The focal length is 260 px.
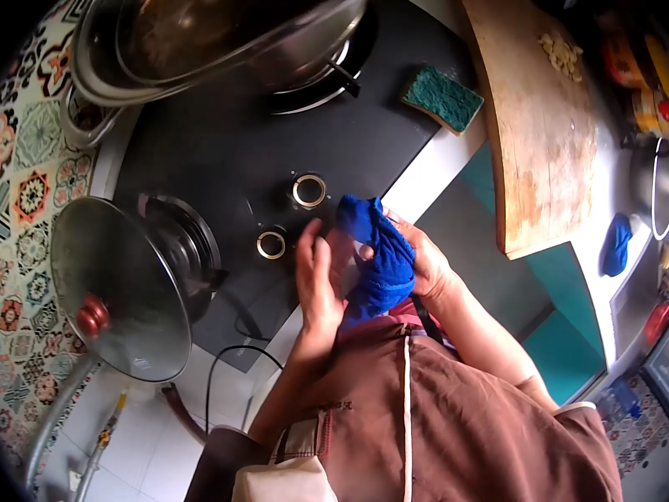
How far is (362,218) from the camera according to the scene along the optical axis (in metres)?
0.296

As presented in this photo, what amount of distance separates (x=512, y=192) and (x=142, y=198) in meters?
0.547

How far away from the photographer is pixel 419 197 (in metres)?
0.364

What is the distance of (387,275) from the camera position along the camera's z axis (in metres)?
0.281

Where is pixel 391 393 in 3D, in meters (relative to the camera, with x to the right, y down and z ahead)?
(0.048, 0.123, 0.194)

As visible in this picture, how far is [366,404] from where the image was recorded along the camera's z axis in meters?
0.188

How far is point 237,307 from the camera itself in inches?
23.53

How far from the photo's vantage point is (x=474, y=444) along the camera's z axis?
0.423 ft

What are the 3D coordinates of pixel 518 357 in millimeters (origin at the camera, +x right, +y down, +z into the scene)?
(235, 134, 247)

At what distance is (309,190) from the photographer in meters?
0.321

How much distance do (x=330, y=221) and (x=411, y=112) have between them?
19.2cm

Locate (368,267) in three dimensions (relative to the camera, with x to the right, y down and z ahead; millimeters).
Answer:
(39, 19, 288)

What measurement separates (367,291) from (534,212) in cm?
30.5

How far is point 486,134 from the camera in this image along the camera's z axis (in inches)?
12.15

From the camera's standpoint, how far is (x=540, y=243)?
0.338 meters
